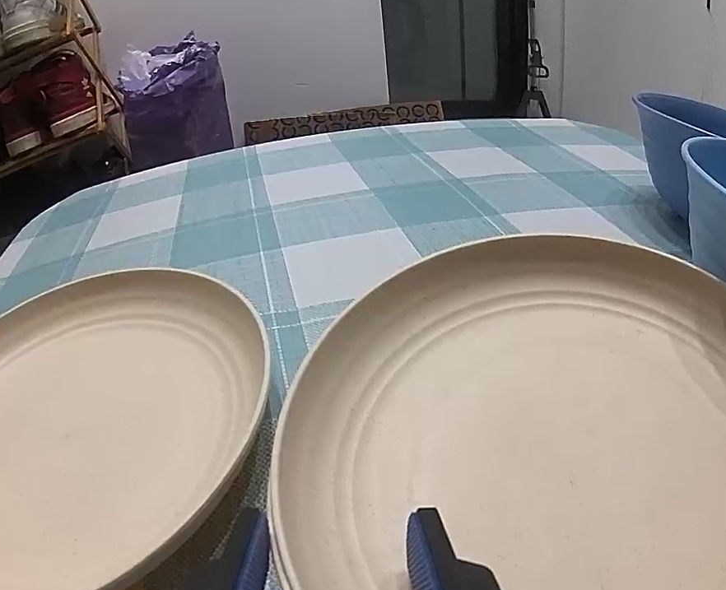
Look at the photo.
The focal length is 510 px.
**Question:** How much further away from here is pixel [532, 86] than pixel [372, 204]? Measure in cm. Reply in plain English.
**Answer:** It's 151.8 cm farther away.

**Question:** What is the depth value of pixel [71, 434]? Measure in cm. Reply in plain English.
**Answer:** Depth: 18.7 cm.

**Question:** depth from camera for pixel [435, 54]
Measure in cm. Reply in plain English.
**Answer:** That's 184.2 cm.

**Question:** Find the depth of pixel [524, 74]. Measure in cm. Reply in plain English.
**Answer:** Around 187.9 cm.

